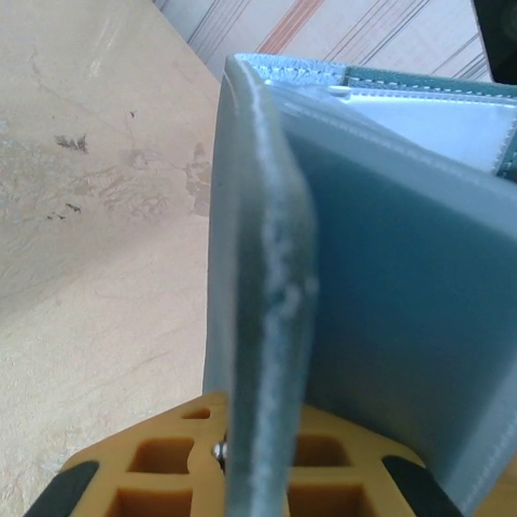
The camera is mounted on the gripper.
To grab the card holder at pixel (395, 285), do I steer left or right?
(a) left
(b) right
(b) right
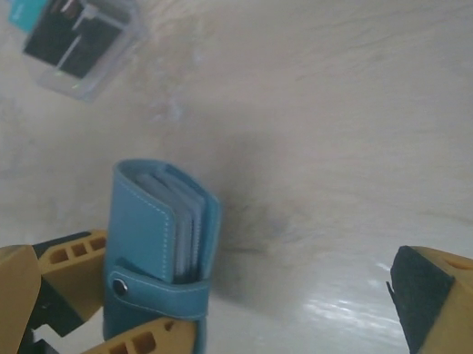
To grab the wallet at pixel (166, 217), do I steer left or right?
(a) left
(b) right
(a) left
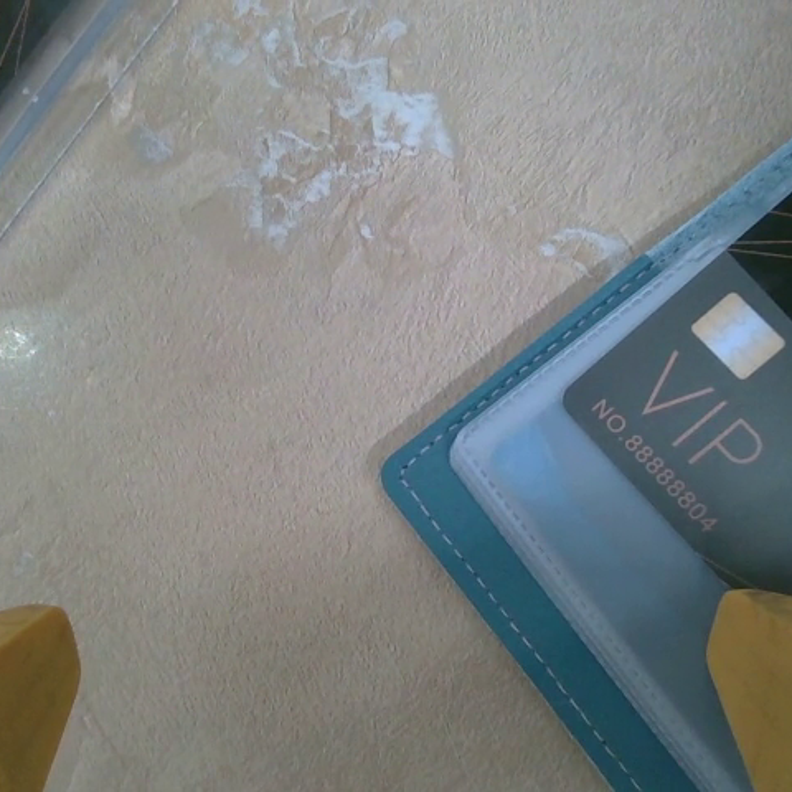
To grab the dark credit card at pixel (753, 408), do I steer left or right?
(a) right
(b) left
(a) right
